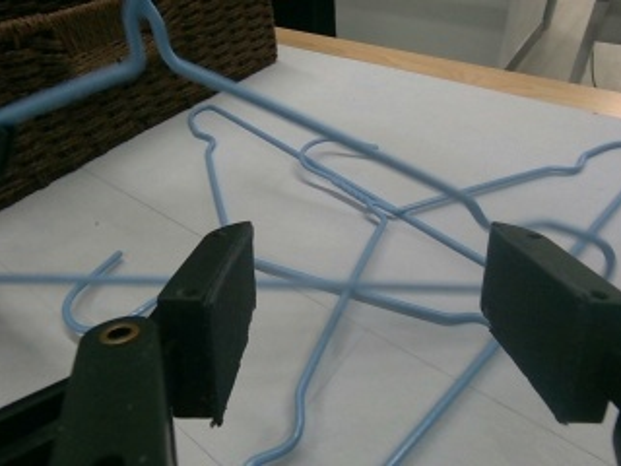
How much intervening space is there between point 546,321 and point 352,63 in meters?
0.450

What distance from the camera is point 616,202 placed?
0.273 meters

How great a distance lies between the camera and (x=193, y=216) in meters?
0.303

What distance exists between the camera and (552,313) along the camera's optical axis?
75 millimetres

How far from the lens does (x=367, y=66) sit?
463 mm

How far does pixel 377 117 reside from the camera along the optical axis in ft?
1.254

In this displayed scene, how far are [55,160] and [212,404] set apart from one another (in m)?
0.344

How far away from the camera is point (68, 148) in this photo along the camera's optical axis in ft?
1.146

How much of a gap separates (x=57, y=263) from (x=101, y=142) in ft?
0.432

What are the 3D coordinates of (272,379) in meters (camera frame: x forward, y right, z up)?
(0.207, -0.018, -0.072)

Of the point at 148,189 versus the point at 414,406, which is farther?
the point at 148,189

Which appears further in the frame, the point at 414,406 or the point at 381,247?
the point at 381,247

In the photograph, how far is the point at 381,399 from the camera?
0.636 feet

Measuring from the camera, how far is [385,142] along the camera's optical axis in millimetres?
351

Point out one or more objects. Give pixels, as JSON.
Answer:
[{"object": "crossed hangers", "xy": [377, 218]}]

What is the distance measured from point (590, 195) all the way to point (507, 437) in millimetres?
191

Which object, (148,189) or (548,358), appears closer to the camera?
(548,358)

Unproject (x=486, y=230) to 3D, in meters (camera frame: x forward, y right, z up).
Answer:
(0.267, 0.114, 0.002)
